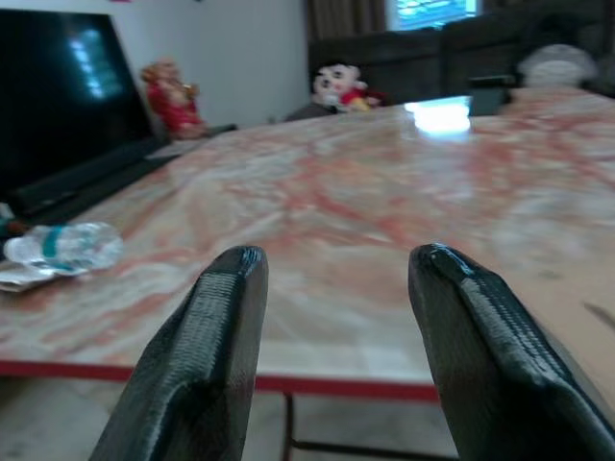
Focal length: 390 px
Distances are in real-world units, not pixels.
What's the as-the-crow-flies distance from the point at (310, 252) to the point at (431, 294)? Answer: About 0.298 m.
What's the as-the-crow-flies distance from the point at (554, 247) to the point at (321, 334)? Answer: About 0.206 m.
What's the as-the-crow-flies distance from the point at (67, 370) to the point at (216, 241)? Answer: About 0.191 m.
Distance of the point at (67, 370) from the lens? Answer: Looks like 0.303 m.
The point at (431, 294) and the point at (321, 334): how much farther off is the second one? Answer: 0.188 m behind.
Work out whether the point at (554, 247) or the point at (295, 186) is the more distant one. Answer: The point at (295, 186) is more distant.
